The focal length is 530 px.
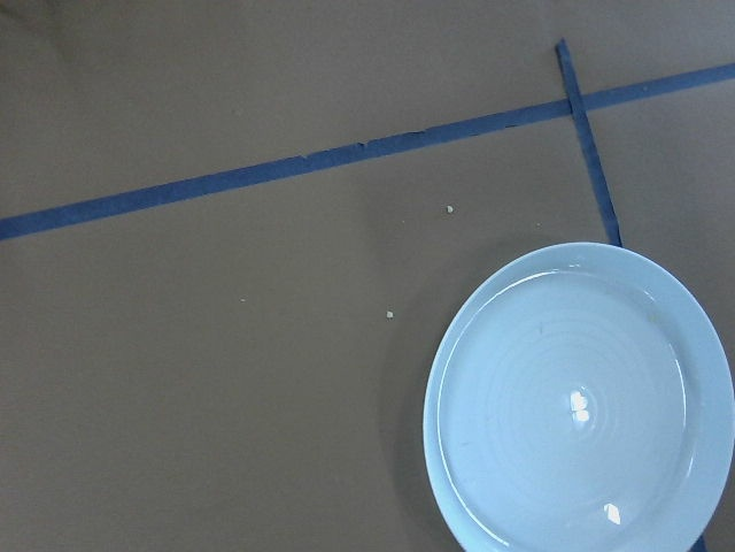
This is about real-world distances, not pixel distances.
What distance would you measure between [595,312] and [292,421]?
0.167 m

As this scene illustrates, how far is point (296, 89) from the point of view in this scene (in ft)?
0.857

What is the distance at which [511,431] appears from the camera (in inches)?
10.73

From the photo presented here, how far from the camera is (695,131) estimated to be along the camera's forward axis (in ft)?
1.015

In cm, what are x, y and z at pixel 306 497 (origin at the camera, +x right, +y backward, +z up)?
(-2.9, -24.9, -10.2)

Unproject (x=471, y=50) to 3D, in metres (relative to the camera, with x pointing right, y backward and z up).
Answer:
(0.054, -0.281, 0.121)

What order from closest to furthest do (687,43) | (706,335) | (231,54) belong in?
(231,54) < (706,335) < (687,43)

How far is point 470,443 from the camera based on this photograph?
268 millimetres

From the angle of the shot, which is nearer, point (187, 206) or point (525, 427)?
point (187, 206)

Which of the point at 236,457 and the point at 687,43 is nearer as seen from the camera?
the point at 236,457

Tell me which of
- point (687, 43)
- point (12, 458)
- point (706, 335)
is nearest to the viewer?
point (12, 458)

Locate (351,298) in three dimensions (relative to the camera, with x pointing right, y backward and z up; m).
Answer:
(-0.008, -0.259, -0.009)

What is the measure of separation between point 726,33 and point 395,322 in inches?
10.62

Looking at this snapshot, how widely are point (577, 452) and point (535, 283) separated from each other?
0.299 ft

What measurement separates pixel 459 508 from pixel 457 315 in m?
0.096

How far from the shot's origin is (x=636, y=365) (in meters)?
0.288

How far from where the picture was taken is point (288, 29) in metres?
0.263

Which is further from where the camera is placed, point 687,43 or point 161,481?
point 687,43

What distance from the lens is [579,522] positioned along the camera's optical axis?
27.6cm

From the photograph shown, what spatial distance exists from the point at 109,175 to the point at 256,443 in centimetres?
13.9

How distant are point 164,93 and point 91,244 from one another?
0.077m

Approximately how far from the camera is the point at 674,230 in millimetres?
302

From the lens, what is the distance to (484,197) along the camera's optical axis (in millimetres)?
276
